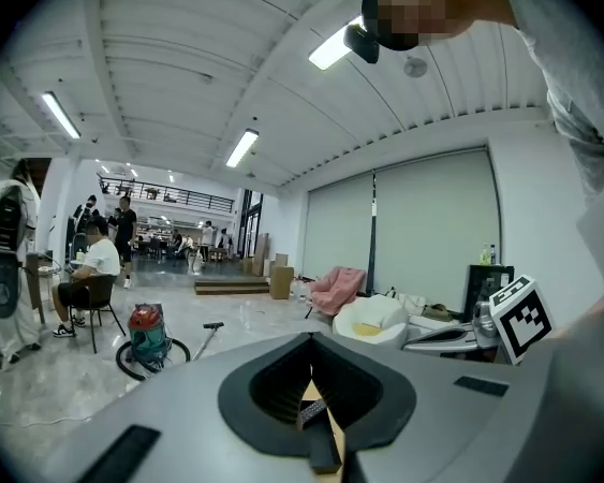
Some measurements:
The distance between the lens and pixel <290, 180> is 4.1 m.
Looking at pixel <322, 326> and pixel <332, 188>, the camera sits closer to pixel <322, 326>.
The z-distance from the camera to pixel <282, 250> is 4.1 m.
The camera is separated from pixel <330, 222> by 3.2 m.
